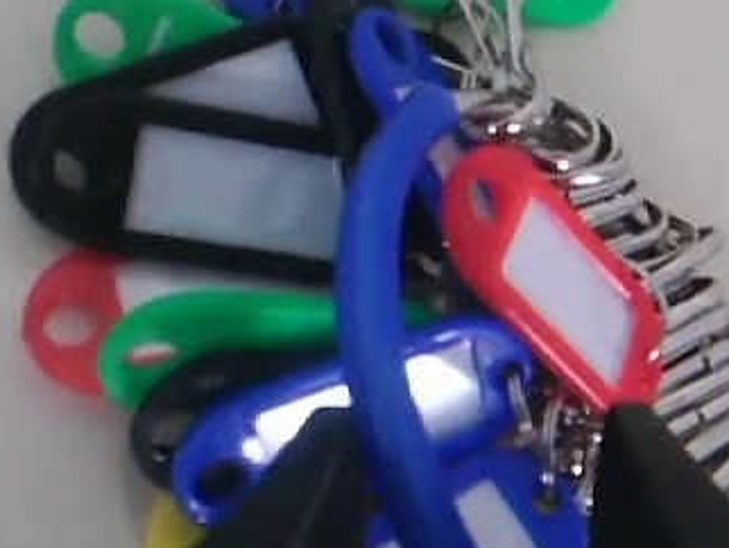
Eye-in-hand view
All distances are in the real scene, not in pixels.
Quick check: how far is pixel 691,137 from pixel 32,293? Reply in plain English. Looks like 0.108 m.
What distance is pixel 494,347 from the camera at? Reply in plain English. 0.141 m.
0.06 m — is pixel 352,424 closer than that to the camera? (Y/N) N
